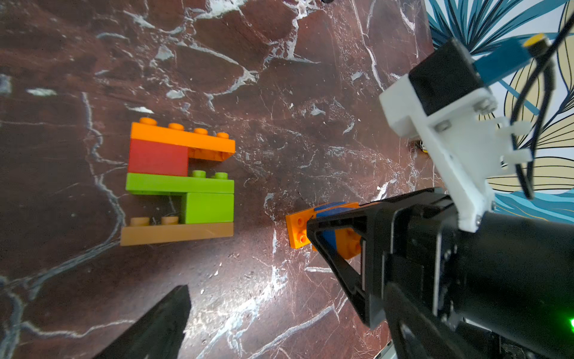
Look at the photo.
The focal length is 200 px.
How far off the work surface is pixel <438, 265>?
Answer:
0.137 metres.
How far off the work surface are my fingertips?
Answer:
0.092 metres.
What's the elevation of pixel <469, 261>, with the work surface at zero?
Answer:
0.141 metres.
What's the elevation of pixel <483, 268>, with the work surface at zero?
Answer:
0.146 metres.
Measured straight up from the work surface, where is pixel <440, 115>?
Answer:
0.138 metres.
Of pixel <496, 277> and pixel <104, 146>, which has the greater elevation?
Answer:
Pixel <496, 277>.
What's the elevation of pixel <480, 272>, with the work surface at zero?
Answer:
0.145 metres.
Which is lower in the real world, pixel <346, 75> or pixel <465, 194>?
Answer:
Pixel <346, 75>.
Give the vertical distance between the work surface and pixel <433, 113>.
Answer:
0.135 metres.
